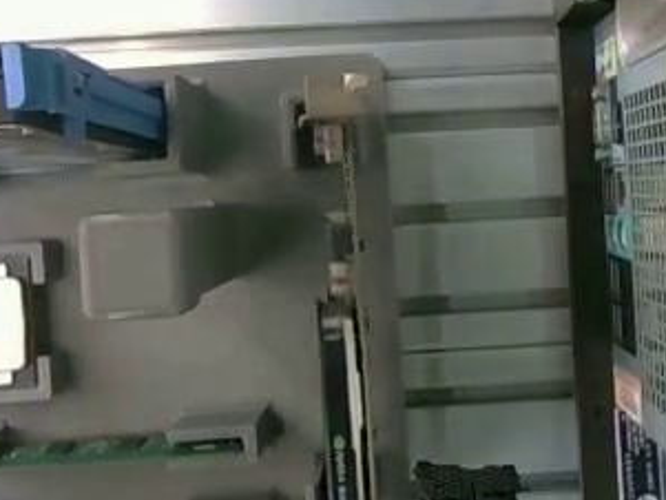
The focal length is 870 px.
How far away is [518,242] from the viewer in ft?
1.23

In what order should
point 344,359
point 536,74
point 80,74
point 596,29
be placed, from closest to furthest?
point 80,74 < point 344,359 < point 596,29 < point 536,74

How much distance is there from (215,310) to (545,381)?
0.476 ft

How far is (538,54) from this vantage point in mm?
368

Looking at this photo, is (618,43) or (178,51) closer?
(618,43)

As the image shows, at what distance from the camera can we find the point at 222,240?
0.32 meters

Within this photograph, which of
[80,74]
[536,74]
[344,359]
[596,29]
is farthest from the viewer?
[536,74]

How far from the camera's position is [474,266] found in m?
0.38

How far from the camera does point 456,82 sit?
0.37m

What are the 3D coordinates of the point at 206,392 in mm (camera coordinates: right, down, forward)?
(-52, 59, 381)

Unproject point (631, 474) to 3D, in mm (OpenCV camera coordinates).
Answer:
(125, 94, 361)

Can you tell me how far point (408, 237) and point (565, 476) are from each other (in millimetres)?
125

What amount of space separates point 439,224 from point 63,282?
0.529 ft

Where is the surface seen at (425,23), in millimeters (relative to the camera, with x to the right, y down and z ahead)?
(41, -99, 372)

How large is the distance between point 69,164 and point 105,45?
6.1cm

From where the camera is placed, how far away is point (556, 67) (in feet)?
1.20

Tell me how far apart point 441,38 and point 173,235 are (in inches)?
7.20

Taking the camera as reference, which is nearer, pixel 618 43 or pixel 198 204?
pixel 618 43

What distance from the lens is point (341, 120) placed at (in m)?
0.27

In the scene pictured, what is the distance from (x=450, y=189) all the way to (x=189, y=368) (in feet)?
0.44

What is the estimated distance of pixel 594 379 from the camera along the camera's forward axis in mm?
361

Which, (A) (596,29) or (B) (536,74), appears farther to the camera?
(B) (536,74)

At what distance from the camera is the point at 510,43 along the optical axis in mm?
369
